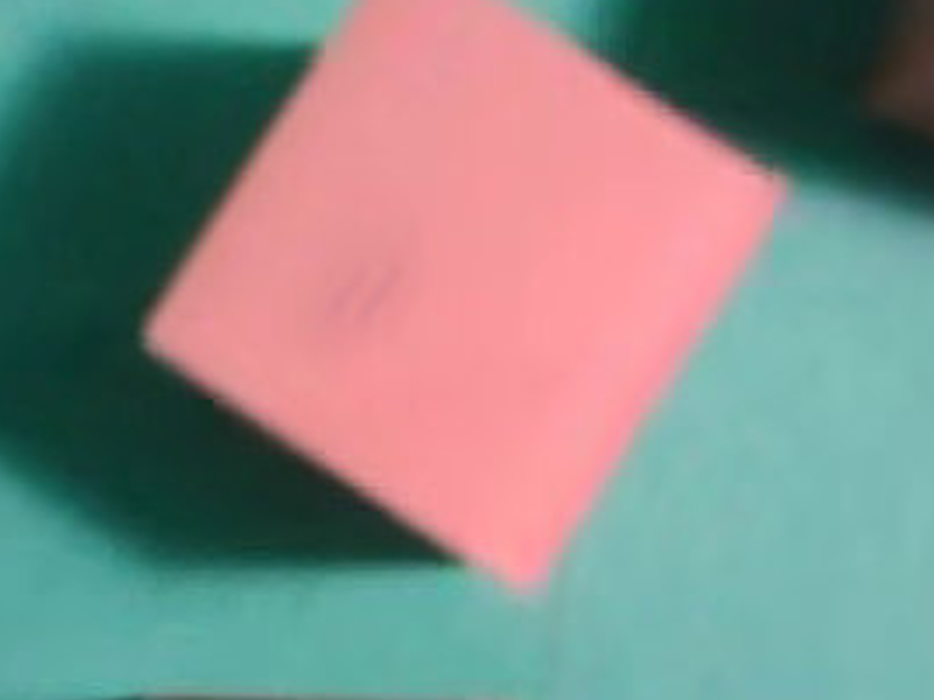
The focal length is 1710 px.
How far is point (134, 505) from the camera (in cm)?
13.7
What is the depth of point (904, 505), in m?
0.14
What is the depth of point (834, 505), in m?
0.14
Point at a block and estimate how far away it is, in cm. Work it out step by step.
Pixel: (470, 253)
Edges: (330, 471), (598, 60)
Apparent size = sqrt((598 - 330)^2 + (471 - 60)^2) = 491 px
Real size: about 3.1 cm
Depth = focal length * real size / apparent size = 1710 * 3.1 / 491 = 10.8 cm
